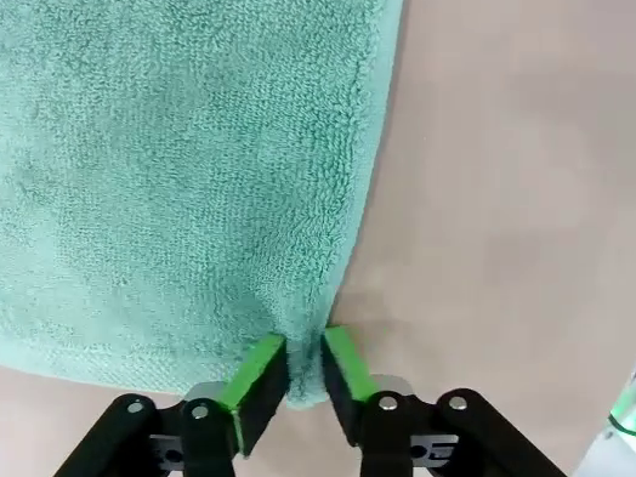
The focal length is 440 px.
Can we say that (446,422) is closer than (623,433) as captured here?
Yes

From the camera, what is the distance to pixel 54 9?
0.11 metres

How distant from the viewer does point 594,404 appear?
7.15 inches

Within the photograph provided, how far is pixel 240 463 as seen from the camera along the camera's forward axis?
6.80 inches

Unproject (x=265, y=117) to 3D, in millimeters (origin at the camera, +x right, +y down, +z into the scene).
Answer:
(-15, -36, 126)

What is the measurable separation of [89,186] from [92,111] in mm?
25

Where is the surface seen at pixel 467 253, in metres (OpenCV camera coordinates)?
(0.052, 0.005, 0.147)

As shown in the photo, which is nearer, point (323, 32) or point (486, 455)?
point (486, 455)

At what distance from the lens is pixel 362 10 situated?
0.386ft

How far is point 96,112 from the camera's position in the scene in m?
0.12

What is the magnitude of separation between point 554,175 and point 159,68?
135 millimetres

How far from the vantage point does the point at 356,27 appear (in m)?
0.12

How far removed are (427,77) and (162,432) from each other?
12.5 cm

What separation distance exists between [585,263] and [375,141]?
0.10m

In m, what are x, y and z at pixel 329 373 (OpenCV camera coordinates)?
(0.004, 0.043, 0.138)

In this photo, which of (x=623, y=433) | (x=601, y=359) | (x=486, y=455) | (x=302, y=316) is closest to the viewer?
(x=486, y=455)

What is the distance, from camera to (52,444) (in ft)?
0.54

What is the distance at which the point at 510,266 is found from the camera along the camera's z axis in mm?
150

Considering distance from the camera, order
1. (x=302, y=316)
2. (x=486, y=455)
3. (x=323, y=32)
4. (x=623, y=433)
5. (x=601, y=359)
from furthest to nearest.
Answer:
(x=623, y=433)
(x=601, y=359)
(x=302, y=316)
(x=323, y=32)
(x=486, y=455)

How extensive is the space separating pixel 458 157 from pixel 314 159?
46 millimetres

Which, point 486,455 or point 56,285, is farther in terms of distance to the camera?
point 56,285

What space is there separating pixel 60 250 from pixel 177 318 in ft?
0.16

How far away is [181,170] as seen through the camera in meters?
0.13
